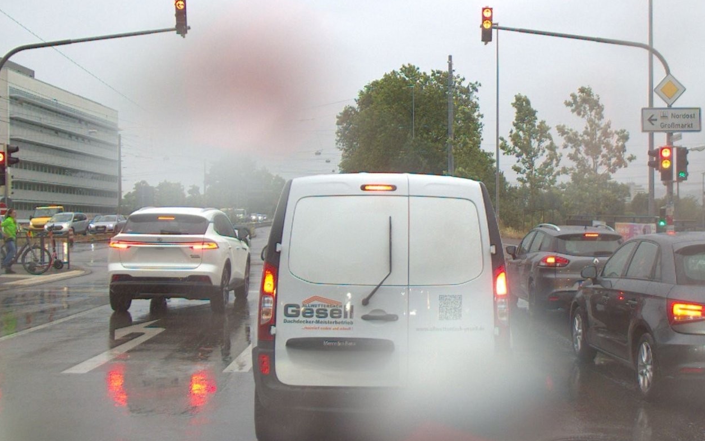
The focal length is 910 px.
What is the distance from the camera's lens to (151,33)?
2314 cm

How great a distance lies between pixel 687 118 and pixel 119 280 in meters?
15.1

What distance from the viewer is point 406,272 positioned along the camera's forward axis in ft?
18.9

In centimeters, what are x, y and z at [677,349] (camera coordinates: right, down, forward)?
(262, 99, 716)

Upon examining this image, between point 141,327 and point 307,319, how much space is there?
754cm

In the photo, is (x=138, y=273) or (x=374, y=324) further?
(x=138, y=273)

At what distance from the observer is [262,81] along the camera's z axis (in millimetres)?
5753

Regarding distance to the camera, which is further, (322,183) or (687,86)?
(687,86)

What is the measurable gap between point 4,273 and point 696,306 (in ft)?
66.3

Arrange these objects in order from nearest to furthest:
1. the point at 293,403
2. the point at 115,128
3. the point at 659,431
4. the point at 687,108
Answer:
the point at 293,403
the point at 659,431
the point at 115,128
the point at 687,108

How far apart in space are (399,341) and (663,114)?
18.9 metres

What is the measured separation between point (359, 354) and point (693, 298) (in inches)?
118

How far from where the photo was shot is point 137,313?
1427 cm

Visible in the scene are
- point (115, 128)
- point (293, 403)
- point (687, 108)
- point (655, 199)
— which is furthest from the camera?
point (655, 199)

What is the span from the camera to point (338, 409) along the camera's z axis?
5.66 metres

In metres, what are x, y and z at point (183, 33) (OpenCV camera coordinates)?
(-4.23, -4.48, 23.07)

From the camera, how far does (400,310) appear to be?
5728 millimetres

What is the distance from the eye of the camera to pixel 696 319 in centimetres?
722

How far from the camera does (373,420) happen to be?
5674 millimetres

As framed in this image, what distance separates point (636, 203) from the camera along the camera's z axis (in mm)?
23092

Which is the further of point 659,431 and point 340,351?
point 659,431

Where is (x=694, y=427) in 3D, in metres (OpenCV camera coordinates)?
(2.72, 1.57, 7.07)

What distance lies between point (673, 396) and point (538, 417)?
7.49 ft
